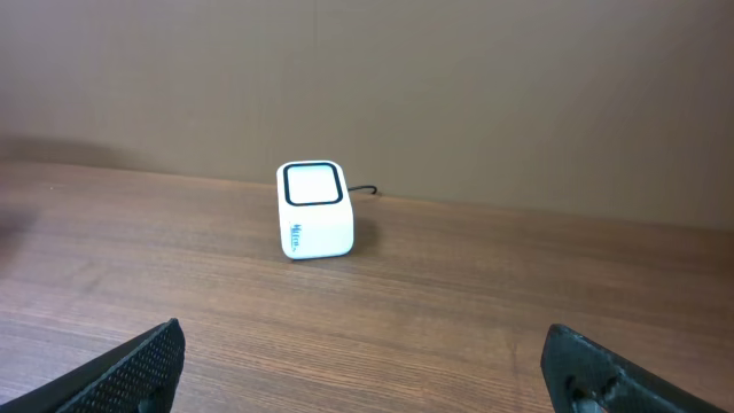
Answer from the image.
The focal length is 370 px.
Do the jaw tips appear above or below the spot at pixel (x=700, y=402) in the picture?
above
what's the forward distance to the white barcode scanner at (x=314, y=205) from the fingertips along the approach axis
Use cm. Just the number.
35.0
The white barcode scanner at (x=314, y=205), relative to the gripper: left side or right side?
left
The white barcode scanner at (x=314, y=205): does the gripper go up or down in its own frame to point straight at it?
down
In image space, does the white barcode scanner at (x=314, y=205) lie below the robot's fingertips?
no
